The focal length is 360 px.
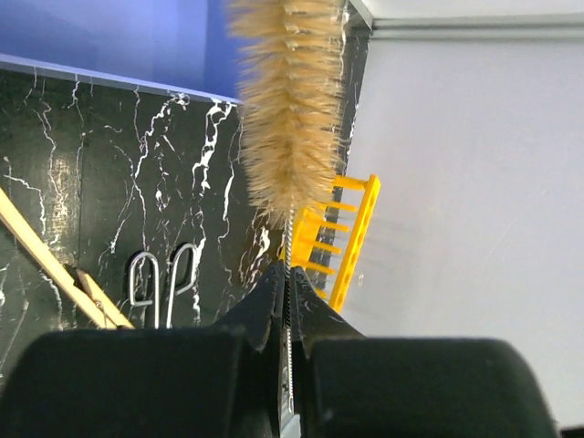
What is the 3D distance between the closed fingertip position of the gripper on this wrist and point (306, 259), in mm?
412

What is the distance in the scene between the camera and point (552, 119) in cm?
57.2

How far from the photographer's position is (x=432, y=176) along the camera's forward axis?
66.9cm

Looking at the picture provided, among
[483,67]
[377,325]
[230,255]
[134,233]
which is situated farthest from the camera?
[483,67]

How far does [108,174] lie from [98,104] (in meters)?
0.05

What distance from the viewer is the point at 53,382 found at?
1.20 inches

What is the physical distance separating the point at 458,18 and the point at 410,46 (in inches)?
3.54

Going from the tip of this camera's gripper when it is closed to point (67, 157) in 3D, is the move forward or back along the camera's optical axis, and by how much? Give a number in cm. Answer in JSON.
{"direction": "forward", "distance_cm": 8.1}

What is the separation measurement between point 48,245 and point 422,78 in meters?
0.65

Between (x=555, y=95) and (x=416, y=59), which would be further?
(x=416, y=59)

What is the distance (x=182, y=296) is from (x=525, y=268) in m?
0.58

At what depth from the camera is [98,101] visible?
0.24 metres

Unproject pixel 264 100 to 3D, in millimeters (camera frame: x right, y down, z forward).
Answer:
(-7, -31, 89)

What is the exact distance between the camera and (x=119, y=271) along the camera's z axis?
28.6 centimetres

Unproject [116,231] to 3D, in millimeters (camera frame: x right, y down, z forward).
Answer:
(-138, 7, 275)

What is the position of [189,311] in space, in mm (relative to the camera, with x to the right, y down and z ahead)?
(-110, 94, 375)

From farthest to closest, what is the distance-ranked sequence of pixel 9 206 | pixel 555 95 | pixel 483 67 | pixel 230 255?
pixel 483 67, pixel 555 95, pixel 230 255, pixel 9 206

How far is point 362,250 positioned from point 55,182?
0.61m

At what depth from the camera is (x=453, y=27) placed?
612 millimetres

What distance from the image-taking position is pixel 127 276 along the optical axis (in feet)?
0.97

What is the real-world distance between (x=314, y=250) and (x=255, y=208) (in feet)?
0.76

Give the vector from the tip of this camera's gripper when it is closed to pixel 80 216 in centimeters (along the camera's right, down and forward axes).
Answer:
(-14.7, -2.3, 9.8)

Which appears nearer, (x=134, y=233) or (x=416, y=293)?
(x=134, y=233)

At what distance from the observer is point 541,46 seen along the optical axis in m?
0.57

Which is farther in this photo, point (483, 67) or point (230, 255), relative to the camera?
point (483, 67)

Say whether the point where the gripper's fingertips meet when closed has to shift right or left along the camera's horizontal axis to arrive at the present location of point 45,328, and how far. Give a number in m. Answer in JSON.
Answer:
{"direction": "left", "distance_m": 0.022}

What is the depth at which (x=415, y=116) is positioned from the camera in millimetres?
670
